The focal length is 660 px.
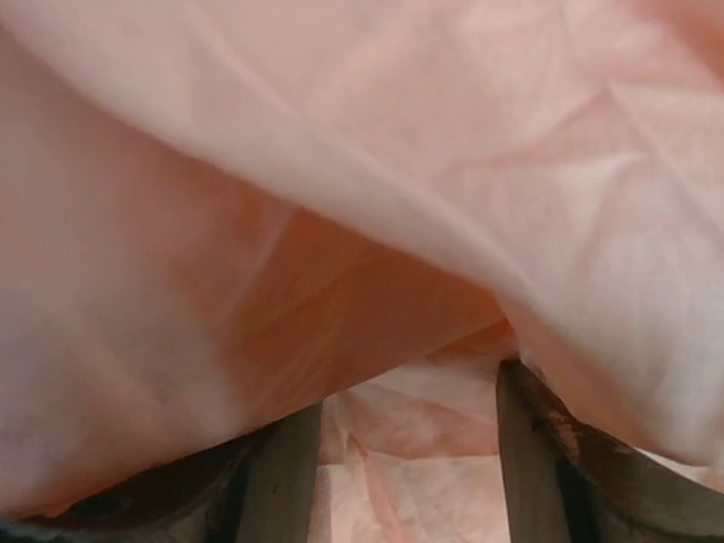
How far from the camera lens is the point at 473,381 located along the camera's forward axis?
14.5 centimetres

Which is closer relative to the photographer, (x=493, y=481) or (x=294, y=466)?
(x=294, y=466)

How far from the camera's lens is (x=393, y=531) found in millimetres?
150

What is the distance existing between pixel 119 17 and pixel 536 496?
0.10m

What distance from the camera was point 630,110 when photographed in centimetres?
12.8

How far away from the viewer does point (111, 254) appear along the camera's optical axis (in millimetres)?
124

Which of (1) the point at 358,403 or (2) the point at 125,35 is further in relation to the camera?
(1) the point at 358,403

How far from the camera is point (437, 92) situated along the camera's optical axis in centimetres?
12.2

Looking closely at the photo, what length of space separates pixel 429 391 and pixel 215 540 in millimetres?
79

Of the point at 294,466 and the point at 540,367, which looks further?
the point at 540,367

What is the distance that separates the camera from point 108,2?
116 mm

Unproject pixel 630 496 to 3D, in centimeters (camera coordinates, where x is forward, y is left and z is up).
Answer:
(7.2, -3.1, -2.6)

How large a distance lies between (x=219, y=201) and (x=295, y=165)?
0.052 feet

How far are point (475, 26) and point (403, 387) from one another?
0.250 ft

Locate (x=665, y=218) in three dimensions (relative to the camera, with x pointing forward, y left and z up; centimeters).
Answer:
(12.8, -6.1, 1.1)

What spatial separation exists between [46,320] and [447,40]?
0.09 meters

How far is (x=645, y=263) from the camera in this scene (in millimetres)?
128

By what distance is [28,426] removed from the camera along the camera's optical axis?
0.406 feet

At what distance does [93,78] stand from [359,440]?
90mm

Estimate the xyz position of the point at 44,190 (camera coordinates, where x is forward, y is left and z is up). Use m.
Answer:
(0.122, 0.056, 0.014)

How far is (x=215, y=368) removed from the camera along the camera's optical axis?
0.13 meters
